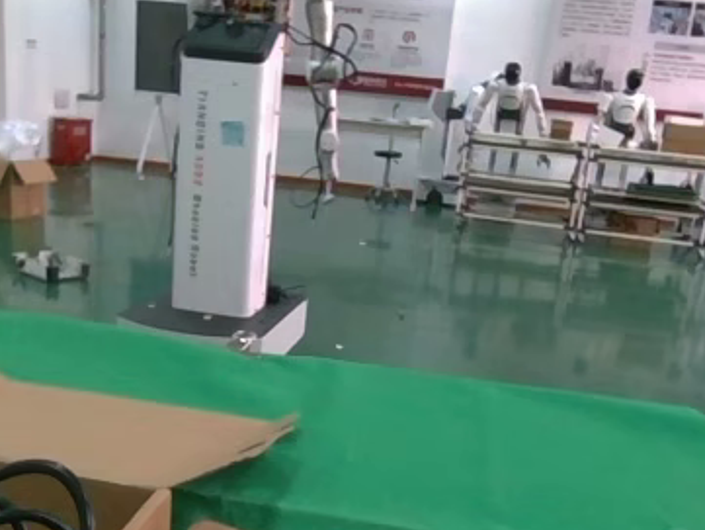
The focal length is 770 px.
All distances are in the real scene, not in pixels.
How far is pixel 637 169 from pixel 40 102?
497.7 centimetres

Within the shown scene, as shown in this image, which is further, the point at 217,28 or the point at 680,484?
the point at 217,28

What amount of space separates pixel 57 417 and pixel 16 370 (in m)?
0.146

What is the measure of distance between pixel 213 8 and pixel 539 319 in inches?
88.60

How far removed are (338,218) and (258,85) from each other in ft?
11.321

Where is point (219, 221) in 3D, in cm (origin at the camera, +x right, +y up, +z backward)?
(-45.5, 14.4, -265.2)

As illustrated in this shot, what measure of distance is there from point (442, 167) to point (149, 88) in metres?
2.592

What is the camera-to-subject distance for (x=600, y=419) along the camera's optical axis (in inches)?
27.99

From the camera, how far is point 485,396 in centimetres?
74.2

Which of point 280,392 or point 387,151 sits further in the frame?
point 387,151

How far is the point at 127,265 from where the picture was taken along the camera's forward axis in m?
4.300

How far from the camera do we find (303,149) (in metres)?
6.463

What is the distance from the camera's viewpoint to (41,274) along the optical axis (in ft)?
12.814

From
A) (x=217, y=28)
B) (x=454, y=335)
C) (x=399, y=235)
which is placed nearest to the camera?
(x=217, y=28)

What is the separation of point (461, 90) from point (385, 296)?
296.3cm

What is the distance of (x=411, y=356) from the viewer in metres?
3.289

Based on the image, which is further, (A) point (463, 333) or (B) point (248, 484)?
(A) point (463, 333)

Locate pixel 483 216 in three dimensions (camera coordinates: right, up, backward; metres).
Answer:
(1.048, 0.382, -6.218)

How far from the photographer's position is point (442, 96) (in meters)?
6.417

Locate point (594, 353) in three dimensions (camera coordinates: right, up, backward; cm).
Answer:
(112.9, -41.2, -355.1)

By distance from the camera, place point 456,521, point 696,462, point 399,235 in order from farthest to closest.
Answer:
point 399,235 → point 696,462 → point 456,521

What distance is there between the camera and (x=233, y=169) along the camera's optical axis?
260.3 cm

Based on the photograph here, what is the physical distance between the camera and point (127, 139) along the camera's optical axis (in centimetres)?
706.6
